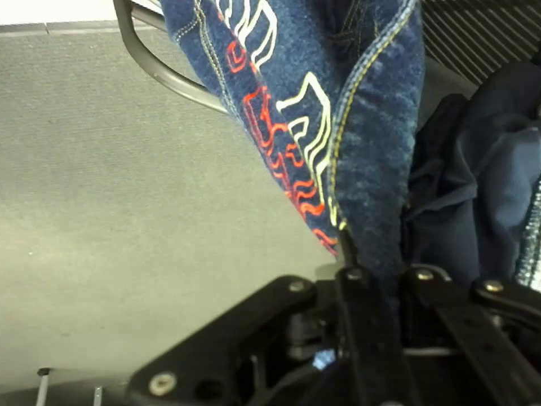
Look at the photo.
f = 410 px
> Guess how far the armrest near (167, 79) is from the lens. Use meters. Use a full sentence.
From where the picture was taken, the armrest near (167, 79) is about 0.64 m away.
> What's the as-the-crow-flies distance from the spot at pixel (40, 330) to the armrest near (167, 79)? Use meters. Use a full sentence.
Between the spot at pixel (40, 330) and the armrest near (167, 79), the distance is 2.43 m.
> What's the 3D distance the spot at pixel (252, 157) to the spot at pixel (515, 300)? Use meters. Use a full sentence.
distance from the spot at pixel (252, 157) to the spot at pixel (515, 300) is roughly 1.60 m
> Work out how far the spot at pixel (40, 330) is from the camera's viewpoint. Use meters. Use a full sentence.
In camera coordinates, the spot at pixel (40, 330) has a depth of 2.53 m.
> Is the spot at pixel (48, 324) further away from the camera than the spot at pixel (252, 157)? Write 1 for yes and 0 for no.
1
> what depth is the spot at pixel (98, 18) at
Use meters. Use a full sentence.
The spot at pixel (98, 18) appears at a camera distance of 1.18 m.
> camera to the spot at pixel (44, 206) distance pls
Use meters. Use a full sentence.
In camera coordinates, the spot at pixel (44, 206) has a depth of 1.75 m.
